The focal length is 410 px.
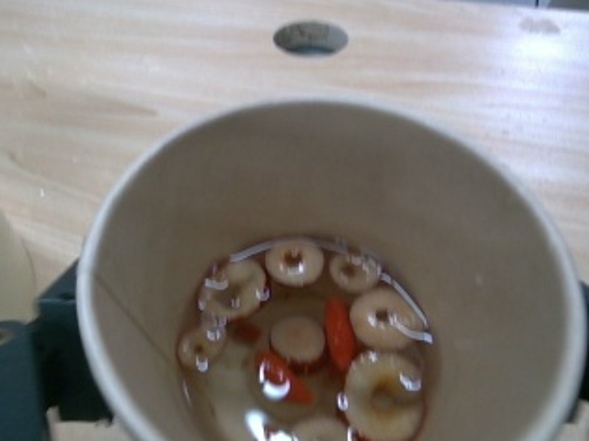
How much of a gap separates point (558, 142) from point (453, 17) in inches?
5.32

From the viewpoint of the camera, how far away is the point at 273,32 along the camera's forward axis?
10.90 inches

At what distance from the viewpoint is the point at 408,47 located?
0.266 meters

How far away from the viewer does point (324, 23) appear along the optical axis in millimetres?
285

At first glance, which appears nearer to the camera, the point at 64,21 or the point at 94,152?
the point at 94,152

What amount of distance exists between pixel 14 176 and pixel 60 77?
86 millimetres

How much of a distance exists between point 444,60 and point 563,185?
110 mm

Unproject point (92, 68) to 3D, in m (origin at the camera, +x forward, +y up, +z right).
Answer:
(0.245, 0.096, -0.127)

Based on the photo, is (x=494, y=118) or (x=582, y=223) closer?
(x=582, y=223)

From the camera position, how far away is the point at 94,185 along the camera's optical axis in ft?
0.593

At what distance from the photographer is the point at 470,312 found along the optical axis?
0.090 meters

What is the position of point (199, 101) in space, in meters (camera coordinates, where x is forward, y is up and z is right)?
(0.224, 0.067, -0.054)

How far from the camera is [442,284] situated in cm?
9.9

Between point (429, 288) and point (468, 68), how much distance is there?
0.197 m

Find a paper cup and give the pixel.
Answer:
[337,182]

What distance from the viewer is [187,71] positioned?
9.59 inches

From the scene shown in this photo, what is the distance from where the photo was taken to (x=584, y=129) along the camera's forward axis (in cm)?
21.7
